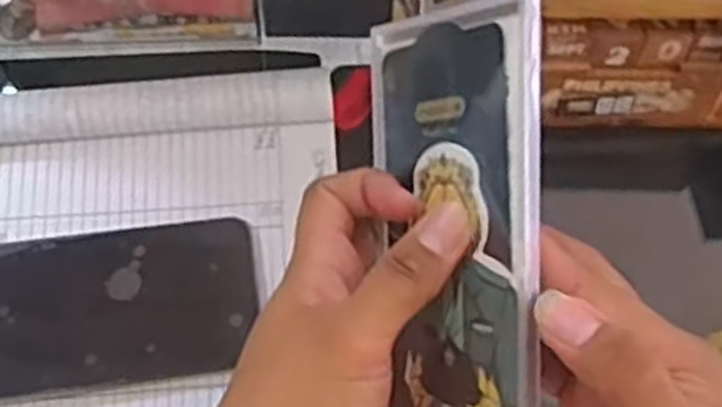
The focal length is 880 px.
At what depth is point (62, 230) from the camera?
17.14 inches

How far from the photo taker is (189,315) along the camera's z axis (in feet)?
1.41

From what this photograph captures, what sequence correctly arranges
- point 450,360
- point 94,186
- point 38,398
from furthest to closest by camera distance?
point 94,186 > point 38,398 > point 450,360

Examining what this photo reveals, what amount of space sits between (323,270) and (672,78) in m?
0.24

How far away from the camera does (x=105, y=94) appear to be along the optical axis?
462 mm

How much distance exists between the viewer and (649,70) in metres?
0.46

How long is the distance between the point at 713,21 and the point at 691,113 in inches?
2.17

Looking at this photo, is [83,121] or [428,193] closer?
[428,193]

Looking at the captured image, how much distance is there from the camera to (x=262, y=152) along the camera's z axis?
45.9 centimetres

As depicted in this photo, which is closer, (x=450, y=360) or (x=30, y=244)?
(x=450, y=360)

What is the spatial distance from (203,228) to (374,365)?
0.17 metres

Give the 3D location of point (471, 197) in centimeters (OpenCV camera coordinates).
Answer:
(4.0, -0.2, 32.3)

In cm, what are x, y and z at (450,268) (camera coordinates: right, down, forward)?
(3.2, 2.3, 31.7)

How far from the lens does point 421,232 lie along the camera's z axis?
1.068ft

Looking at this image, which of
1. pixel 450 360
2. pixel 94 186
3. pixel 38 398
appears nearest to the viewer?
pixel 450 360

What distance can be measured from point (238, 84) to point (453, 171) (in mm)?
170

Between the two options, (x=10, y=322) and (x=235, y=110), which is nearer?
(x=10, y=322)

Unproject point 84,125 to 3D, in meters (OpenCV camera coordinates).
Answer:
(-0.145, -0.041, 0.458)

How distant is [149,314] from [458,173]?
18.2cm

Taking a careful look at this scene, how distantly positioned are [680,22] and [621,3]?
3.7 centimetres

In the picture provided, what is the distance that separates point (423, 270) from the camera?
31.2 centimetres

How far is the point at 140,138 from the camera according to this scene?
1.509 feet

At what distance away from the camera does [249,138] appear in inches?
18.07
